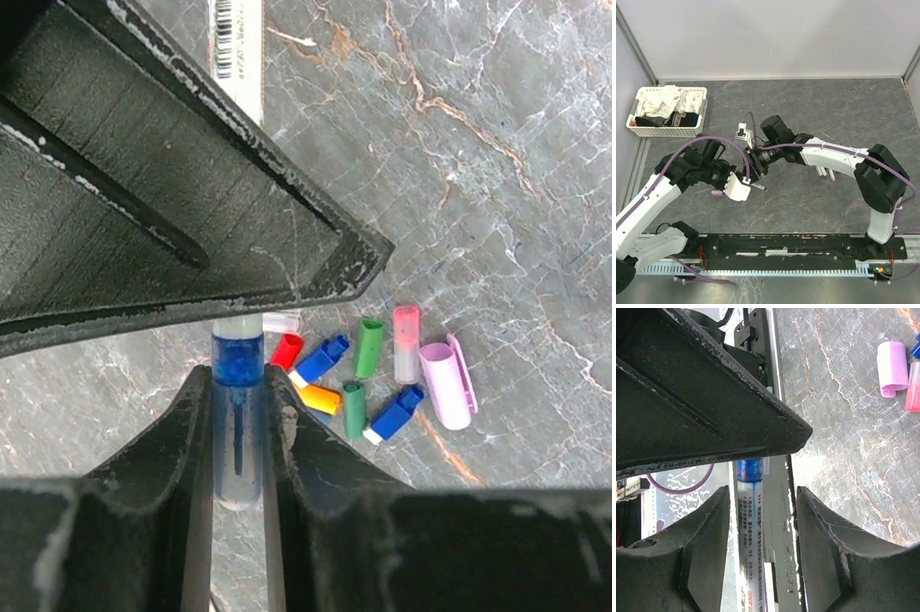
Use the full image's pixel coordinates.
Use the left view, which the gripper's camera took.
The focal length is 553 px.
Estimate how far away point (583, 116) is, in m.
0.21
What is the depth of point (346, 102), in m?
0.26
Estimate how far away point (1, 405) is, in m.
0.48
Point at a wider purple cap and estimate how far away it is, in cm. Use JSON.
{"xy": [443, 383], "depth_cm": 26.2}
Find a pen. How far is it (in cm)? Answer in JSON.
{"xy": [239, 421], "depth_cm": 12.1}
